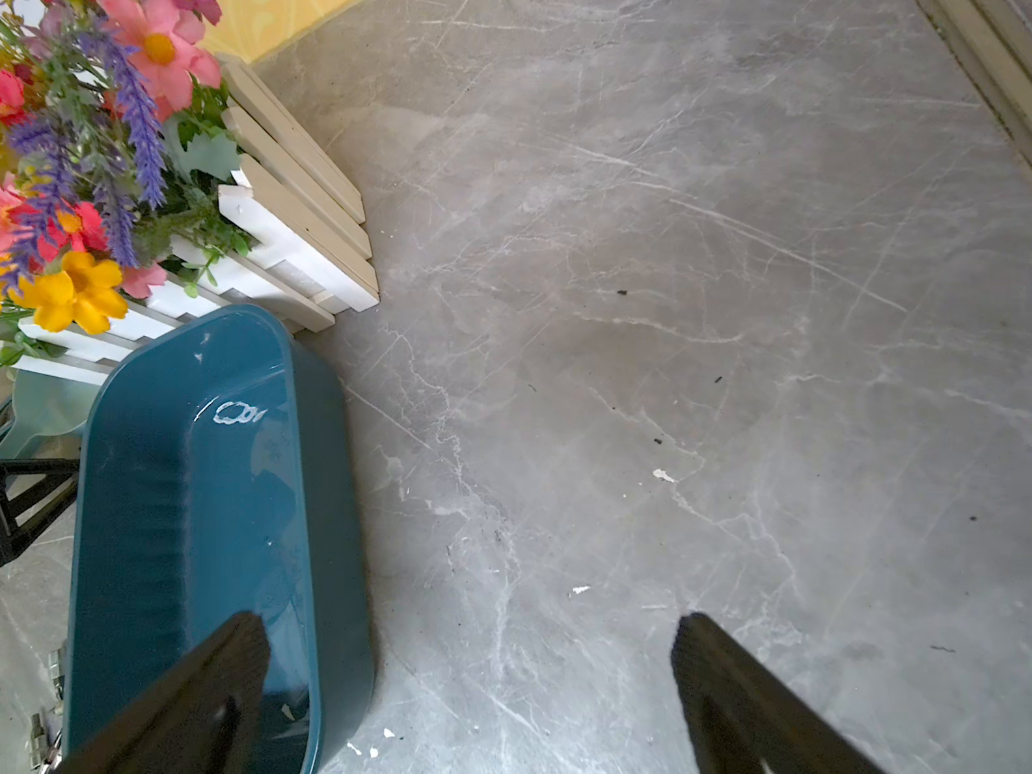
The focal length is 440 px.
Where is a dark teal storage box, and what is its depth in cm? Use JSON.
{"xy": [216, 520], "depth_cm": 30.9}
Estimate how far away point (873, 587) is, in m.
0.185
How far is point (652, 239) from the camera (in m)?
0.252
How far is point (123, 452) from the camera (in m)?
0.296
